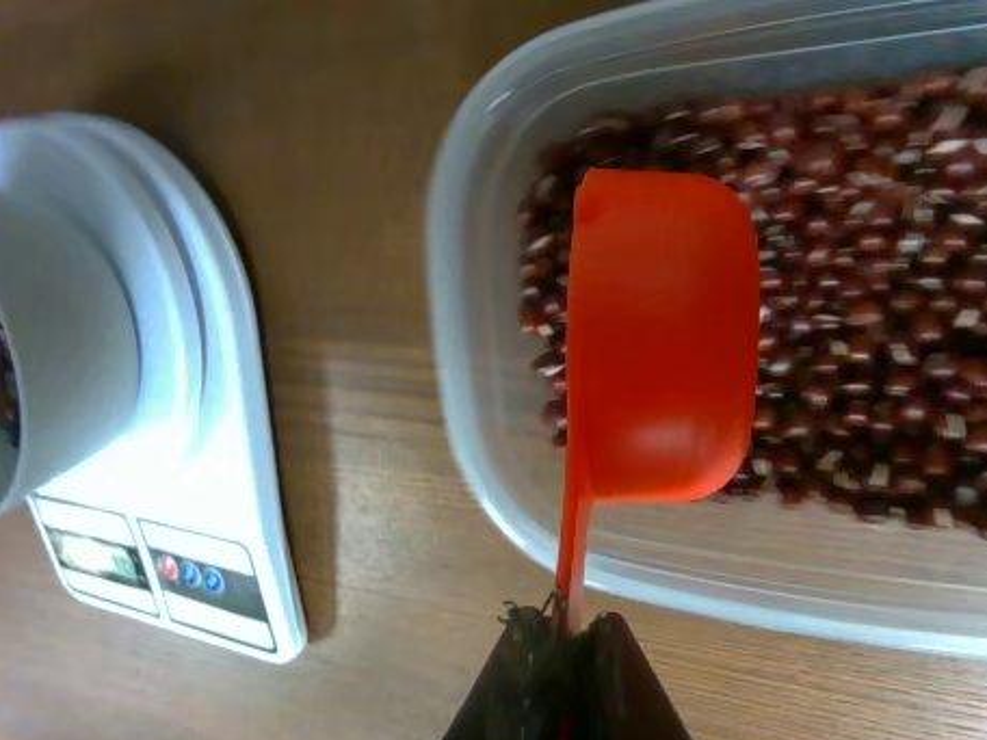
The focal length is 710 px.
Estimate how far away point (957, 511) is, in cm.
14.7
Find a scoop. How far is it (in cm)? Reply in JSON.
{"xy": [665, 258], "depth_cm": 9.1}
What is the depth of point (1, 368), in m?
0.261
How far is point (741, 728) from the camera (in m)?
0.233
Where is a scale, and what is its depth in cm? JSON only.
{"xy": [161, 518], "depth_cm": 29.6}
